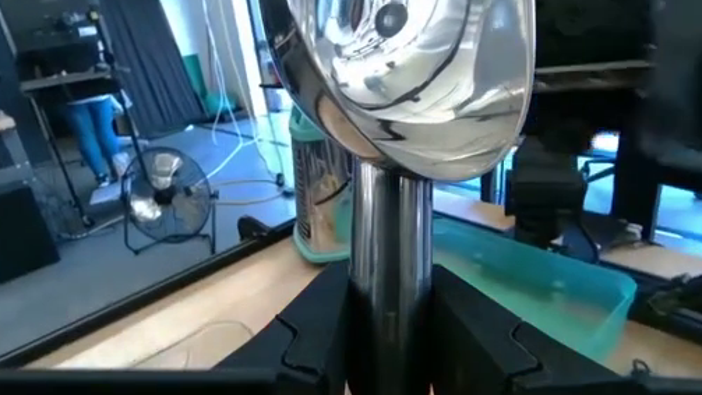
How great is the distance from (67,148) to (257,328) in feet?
11.410

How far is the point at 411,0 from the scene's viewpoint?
0.082 m

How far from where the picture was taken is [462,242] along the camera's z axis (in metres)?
0.608

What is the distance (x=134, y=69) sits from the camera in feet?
11.799

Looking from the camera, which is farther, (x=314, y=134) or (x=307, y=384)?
(x=314, y=134)

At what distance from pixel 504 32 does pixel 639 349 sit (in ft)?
1.597

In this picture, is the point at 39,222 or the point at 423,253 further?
the point at 39,222

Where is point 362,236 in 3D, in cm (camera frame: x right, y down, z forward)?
(0.2, 0.8, 8.8)

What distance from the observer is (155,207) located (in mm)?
2566

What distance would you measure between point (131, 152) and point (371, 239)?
12.639 ft

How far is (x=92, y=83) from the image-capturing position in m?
2.926

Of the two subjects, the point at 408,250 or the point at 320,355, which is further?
the point at 408,250

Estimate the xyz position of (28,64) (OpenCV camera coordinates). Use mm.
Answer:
(-1967, -808, 2691)

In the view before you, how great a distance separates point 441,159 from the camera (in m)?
0.082

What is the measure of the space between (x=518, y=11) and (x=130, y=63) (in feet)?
13.250

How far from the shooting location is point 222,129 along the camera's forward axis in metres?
4.786

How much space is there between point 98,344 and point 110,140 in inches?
131.40

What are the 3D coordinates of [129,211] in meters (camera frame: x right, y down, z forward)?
(-1.293, 0.082, 2.588)

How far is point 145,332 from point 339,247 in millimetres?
283

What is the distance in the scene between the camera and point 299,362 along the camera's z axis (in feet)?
0.197

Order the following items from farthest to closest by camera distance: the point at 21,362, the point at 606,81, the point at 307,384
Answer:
the point at 21,362 → the point at 606,81 → the point at 307,384

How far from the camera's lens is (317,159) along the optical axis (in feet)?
2.029

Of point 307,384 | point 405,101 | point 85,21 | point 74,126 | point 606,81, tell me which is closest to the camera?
point 307,384
